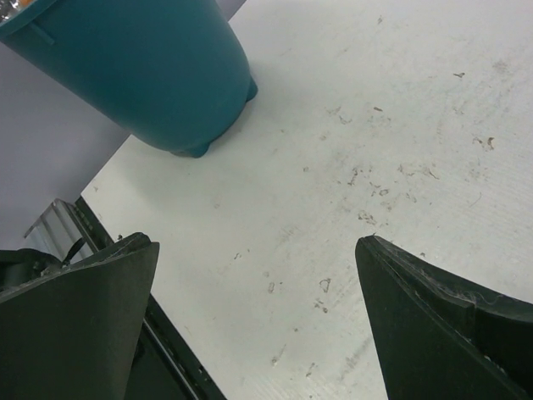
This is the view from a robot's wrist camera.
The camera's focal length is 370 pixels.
Is the teal bin seen at (x=141, y=50) leftwards compared to the claw? Return a boolean.
true
Along the line the hand is pointing, how far ahead of the fingertips does the teal bin seen at (x=141, y=50) lie, in m?
about 0.259 metres
